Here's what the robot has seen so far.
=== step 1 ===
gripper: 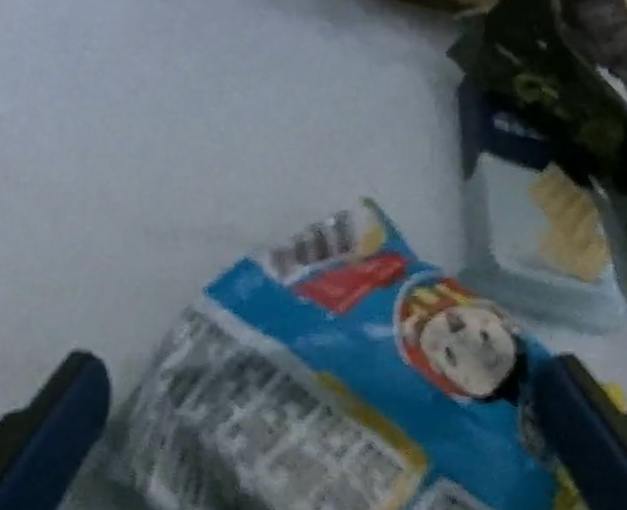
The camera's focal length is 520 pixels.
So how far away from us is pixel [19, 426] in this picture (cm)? 7.7
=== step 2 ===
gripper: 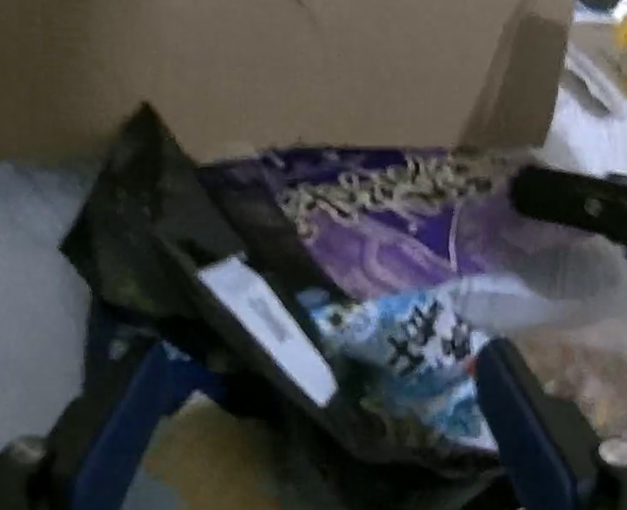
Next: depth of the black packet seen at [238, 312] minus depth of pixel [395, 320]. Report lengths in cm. -3.3
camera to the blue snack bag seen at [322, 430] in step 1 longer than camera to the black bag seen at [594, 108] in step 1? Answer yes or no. No
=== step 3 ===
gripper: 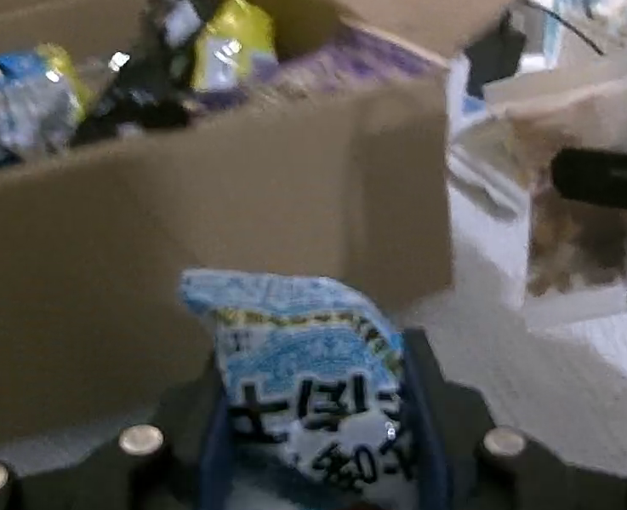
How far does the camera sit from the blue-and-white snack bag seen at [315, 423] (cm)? 9.7
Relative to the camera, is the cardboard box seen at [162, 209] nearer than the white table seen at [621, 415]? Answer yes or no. Yes
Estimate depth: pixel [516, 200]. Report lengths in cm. 35.6
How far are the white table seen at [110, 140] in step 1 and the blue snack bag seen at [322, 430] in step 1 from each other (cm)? 11.7
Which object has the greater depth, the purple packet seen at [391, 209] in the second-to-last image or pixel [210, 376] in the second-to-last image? purple packet seen at [391, 209] in the second-to-last image
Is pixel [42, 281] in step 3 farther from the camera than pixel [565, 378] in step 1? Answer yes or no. Yes
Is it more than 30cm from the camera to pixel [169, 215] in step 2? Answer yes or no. No
